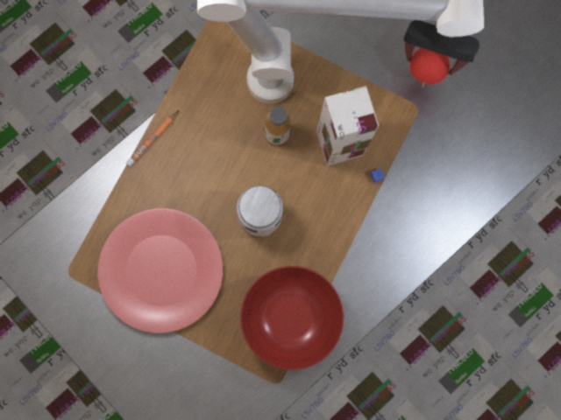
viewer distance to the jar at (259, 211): 1.45 m
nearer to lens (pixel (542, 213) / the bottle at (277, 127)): the bottle at (277, 127)
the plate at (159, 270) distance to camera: 1.54 m
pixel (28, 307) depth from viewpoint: 1.53 m
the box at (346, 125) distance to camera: 1.36 m
